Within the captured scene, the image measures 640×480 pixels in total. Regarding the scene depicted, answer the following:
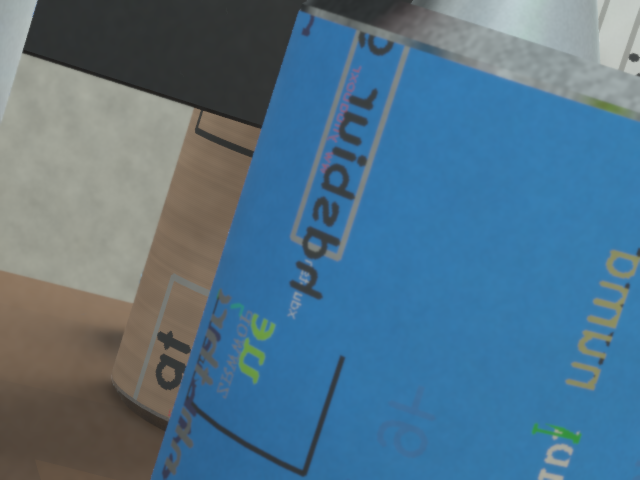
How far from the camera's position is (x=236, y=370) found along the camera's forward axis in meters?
0.22

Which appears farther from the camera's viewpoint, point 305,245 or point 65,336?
point 65,336

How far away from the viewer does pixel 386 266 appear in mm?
204

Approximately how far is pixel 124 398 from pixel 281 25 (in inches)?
4.71

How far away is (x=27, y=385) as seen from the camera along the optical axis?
457 millimetres

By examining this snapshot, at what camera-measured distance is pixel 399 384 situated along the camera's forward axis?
0.20 meters

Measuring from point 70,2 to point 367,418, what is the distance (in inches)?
8.70

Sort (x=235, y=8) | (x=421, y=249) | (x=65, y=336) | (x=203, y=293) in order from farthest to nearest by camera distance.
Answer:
(x=65, y=336)
(x=203, y=293)
(x=235, y=8)
(x=421, y=249)

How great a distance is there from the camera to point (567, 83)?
19.9 cm

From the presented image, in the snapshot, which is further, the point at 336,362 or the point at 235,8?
the point at 235,8

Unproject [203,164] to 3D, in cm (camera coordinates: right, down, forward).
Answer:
(-3.1, -2.0, 45.2)

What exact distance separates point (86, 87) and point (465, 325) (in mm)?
3630

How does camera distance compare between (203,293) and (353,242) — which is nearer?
(353,242)

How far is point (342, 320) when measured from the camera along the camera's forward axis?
206 mm

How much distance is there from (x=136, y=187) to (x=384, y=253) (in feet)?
11.84

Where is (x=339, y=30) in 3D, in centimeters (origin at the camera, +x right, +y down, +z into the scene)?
(0.2, -2.6, 21.2)

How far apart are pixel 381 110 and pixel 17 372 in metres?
0.28

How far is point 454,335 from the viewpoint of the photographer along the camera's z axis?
0.663 feet

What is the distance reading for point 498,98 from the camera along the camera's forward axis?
0.20 meters

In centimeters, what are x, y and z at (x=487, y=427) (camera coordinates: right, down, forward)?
(2.0, 2.2, 20.4)

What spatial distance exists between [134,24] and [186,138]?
0.07 m

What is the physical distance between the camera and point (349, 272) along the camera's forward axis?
0.21 metres

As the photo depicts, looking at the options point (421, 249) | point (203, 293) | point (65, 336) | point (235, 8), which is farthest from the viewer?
point (65, 336)
